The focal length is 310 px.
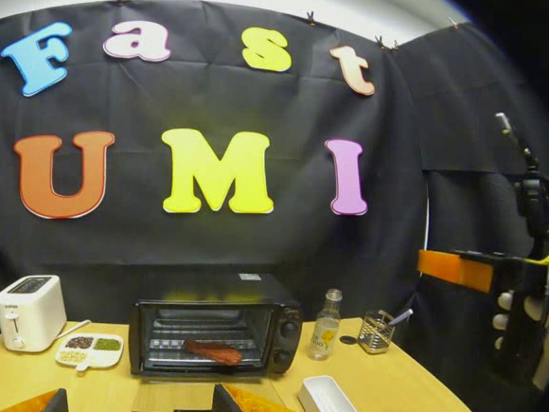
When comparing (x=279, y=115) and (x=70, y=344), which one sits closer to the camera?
(x=70, y=344)

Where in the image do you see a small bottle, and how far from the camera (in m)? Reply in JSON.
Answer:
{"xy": [324, 325], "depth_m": 0.652}

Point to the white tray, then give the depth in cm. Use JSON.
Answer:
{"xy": [327, 400], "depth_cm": 47.8}

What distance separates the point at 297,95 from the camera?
101.9cm

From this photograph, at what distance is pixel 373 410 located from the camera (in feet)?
1.51

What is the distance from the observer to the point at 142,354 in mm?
475

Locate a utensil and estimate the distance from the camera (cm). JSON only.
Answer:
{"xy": [375, 332], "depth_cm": 70.6}

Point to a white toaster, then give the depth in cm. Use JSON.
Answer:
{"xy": [29, 312], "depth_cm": 43.6}

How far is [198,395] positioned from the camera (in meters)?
0.45

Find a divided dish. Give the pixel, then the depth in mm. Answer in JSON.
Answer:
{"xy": [91, 350], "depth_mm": 496}

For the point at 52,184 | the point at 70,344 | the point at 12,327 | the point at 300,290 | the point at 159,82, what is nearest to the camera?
the point at 12,327

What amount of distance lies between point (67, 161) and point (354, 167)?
0.93m

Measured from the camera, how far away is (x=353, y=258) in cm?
105.6

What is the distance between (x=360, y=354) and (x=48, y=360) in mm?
774

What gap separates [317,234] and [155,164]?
563mm

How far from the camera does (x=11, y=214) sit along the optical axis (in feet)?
2.04

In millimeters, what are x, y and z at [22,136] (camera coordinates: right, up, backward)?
(-701, 288, -655)

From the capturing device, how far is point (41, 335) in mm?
454

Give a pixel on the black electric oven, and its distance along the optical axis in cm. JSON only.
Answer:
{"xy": [212, 335], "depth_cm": 63.2}

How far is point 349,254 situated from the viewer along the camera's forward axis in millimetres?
1050

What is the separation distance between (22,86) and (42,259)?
668 mm

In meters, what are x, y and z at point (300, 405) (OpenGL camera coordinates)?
(0.092, -0.405, -0.463)

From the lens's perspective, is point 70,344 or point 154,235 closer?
point 70,344
